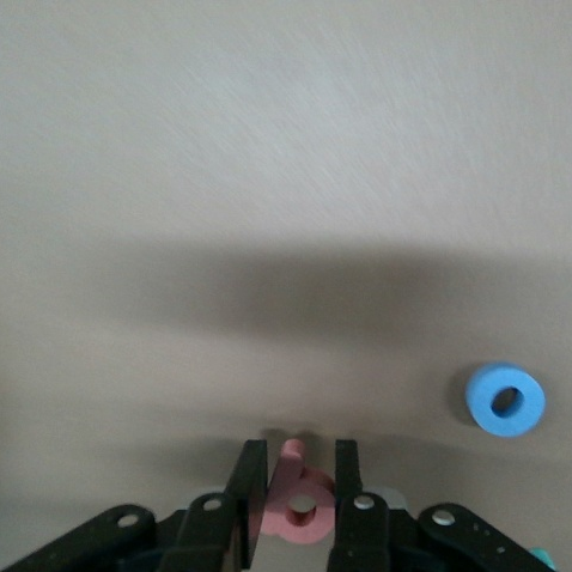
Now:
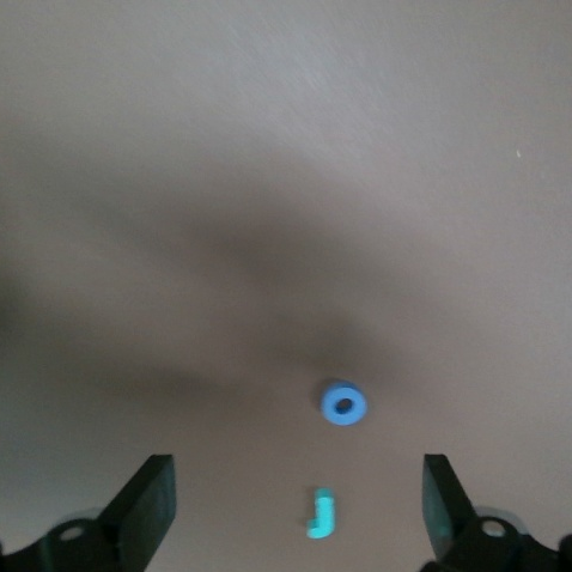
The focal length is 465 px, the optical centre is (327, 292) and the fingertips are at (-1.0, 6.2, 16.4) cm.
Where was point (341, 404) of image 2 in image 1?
[501, 402]
